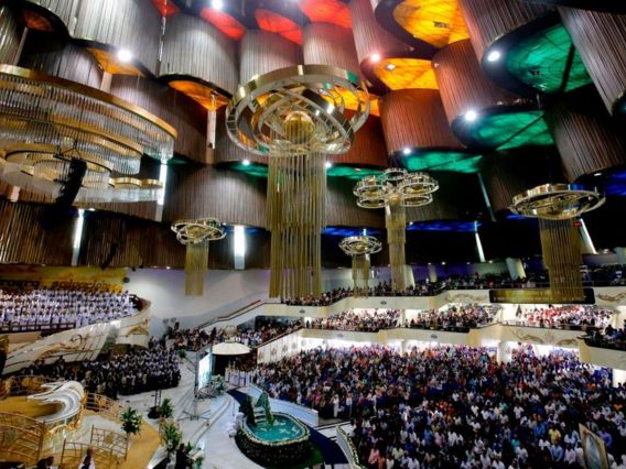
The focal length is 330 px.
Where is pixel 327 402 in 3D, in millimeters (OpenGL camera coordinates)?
(624, -6948, -13665)

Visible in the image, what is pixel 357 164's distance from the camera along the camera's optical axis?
929 inches

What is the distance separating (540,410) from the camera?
10.6 metres

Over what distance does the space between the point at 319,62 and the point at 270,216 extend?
59.4 feet

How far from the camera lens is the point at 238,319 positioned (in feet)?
90.0

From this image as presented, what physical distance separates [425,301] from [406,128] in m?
12.1

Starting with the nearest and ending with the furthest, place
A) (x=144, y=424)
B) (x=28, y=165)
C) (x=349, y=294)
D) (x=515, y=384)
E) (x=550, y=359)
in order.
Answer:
(x=28, y=165) < (x=144, y=424) < (x=515, y=384) < (x=550, y=359) < (x=349, y=294)

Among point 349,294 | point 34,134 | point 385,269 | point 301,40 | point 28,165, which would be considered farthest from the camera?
point 385,269

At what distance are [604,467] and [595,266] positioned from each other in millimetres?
23190

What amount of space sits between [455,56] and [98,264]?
72.0 feet

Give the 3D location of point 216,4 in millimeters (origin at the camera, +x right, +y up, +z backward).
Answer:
(-5913, 14121, -20394)

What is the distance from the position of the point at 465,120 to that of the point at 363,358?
1431 centimetres

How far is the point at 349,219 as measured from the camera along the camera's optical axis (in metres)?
26.4

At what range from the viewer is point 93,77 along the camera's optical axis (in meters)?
17.3

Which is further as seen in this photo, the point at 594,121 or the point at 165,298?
the point at 165,298

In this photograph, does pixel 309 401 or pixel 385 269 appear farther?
pixel 385 269

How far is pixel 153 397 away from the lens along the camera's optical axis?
14229 mm

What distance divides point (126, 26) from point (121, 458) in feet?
63.9

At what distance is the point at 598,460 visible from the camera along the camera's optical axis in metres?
6.29

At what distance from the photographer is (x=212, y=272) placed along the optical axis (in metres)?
28.1

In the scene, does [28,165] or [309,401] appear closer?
[28,165]

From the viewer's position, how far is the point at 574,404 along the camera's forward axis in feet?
35.6

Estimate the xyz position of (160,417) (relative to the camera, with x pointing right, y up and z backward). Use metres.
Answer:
(-5.35, -6.44, -11.66)
